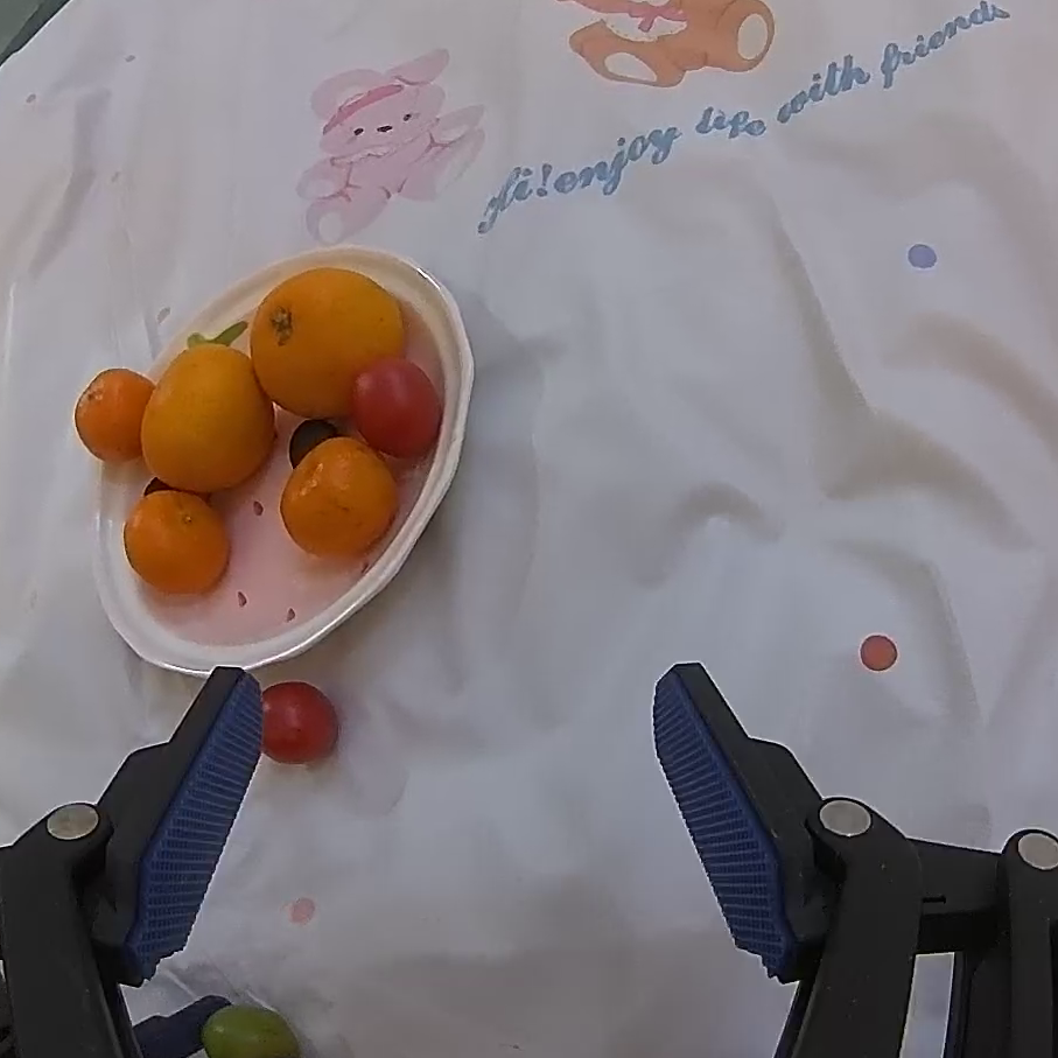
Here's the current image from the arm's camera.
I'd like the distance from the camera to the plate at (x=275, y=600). 27.5 cm
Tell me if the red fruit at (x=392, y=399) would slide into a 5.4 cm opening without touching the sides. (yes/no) yes
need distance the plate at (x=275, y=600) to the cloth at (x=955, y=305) 26.8 cm
